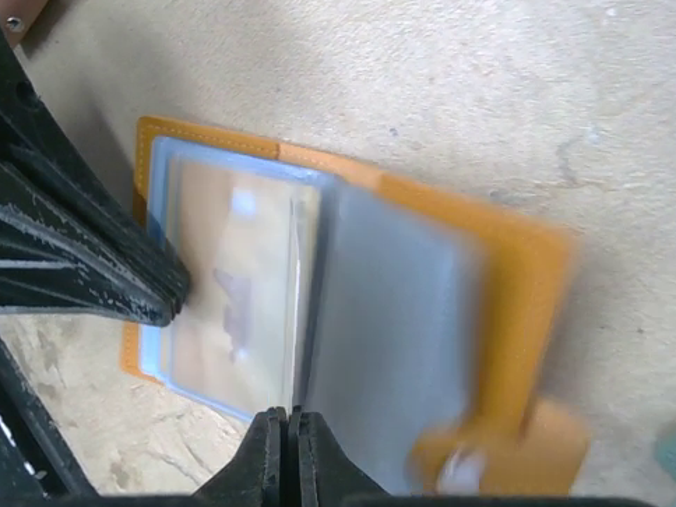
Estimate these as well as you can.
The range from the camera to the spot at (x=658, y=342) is 16cm.
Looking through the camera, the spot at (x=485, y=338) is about 17cm away.
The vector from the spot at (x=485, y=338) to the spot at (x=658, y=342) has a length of 4cm.
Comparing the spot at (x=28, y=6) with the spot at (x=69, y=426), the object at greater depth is the spot at (x=69, y=426).
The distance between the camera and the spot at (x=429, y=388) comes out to 17cm.
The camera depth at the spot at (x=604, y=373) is 16cm.
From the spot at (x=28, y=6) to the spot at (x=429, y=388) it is 20cm.
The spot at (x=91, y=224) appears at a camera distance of 19cm.
